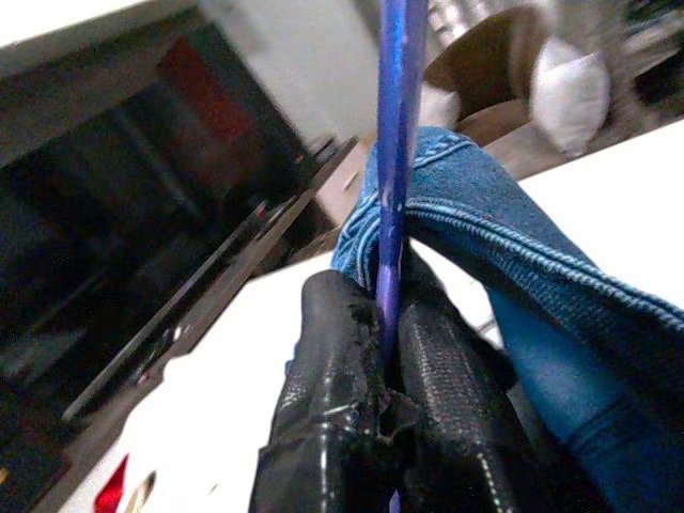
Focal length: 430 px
Need depth of the spot at (675,227) from the camera. (in m) Format: JSON

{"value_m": 0.356}

What distance is the spot at (679,295) from the camera at in m? Format: JSON

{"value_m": 0.308}

How far does the spot at (227,315) lie from the point of view of this shot in m? Format: JSON

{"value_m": 0.701}

Which has the larger distance to the camera, the spot at (154,354) or the spot at (452,323)? Format: JSON

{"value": "spot at (154,354)"}

